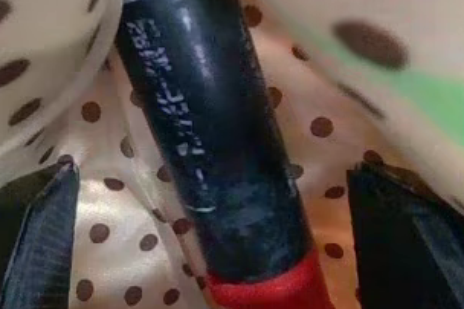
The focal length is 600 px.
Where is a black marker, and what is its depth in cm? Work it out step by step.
Location: (197, 123)
Opposite edges: (156, 139), (270, 103)
Size in pixels = √((270 − 156)² + (139 − 103)²) = 120 px
Actual size ≈ 2.0 cm
Distance from the camera = focal length × actual size ÷ size in pixels = 600 × 2.0 ÷ 120 = 10.0 cm
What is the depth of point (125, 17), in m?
0.087
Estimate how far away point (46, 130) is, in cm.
9.3
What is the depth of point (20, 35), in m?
0.068
